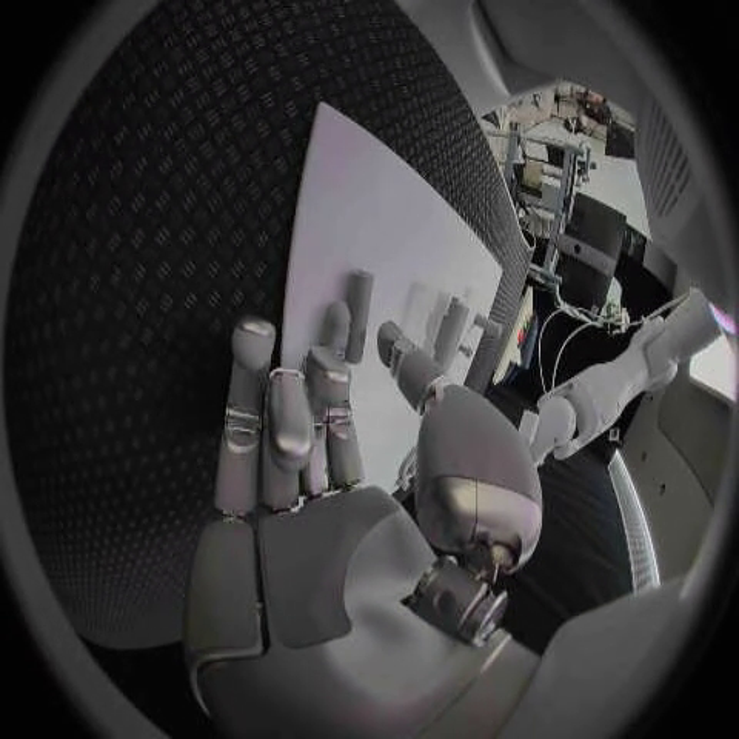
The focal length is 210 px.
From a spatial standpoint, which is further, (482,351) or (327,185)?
(482,351)

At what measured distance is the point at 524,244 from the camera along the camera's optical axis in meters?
0.401

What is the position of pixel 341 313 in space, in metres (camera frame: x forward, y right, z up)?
(0.127, -0.015, 0.028)

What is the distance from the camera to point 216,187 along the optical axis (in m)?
0.065

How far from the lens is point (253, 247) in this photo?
0.287 ft

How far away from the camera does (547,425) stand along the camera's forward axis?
0.976ft

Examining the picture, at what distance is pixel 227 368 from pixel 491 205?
33.7 centimetres

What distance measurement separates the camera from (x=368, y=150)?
3.81 inches

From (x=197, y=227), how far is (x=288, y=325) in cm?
6.4

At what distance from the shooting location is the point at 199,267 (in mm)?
74

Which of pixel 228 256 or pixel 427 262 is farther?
pixel 427 262

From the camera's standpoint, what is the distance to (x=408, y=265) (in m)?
0.157

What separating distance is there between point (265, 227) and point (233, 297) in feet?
0.109

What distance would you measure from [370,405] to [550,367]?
2.636 m

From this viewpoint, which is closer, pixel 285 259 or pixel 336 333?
pixel 285 259

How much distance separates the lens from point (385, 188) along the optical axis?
0.115m

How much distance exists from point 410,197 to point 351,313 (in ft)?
0.279

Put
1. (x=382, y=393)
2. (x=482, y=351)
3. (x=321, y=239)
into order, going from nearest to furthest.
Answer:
(x=321, y=239) < (x=382, y=393) < (x=482, y=351)

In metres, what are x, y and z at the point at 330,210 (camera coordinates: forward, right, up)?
(0.100, -0.019, 0.070)

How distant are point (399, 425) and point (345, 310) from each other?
0.173 m

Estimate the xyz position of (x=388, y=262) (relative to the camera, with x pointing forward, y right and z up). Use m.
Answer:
(0.142, 0.018, 0.062)

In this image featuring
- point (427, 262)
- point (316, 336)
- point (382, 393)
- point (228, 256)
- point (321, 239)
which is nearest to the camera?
point (228, 256)

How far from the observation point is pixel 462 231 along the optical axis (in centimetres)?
18.9
